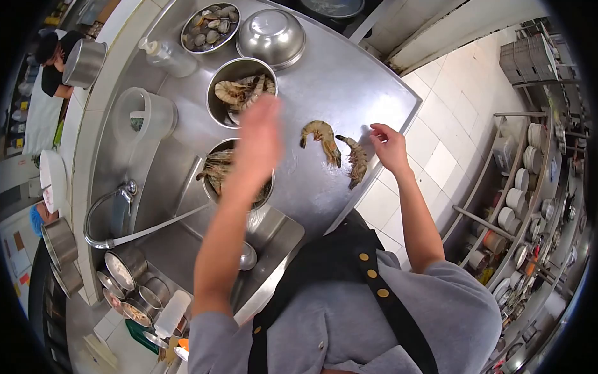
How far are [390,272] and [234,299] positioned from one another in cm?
70.1

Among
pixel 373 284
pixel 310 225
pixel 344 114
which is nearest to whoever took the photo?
pixel 373 284

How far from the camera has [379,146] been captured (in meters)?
0.407

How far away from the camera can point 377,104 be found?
46.2 cm

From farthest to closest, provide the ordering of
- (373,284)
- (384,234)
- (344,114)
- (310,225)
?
(384,234)
(310,225)
(344,114)
(373,284)

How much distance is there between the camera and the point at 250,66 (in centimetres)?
39.1

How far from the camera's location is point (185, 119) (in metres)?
0.462

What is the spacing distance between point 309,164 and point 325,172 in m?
0.046

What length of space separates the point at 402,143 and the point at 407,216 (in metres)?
0.157

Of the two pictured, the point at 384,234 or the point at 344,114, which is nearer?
the point at 344,114

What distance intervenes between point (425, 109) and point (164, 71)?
1642mm

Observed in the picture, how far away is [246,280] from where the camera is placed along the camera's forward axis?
83.9cm

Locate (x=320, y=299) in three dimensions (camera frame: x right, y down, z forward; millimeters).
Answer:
(32, 167, 257)

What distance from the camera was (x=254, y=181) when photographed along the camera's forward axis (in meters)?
0.275

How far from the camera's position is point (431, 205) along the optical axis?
57.06 inches

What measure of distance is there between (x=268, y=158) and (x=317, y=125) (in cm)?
23.1

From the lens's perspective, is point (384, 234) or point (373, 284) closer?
point (373, 284)

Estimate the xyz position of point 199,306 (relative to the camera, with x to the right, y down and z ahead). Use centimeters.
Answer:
(-17.1, 20.7, 26.3)

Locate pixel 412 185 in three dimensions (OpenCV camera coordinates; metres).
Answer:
(0.240, -0.001, 0.367)

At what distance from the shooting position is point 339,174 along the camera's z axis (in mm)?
500

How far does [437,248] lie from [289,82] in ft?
1.722

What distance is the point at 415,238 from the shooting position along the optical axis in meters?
0.359
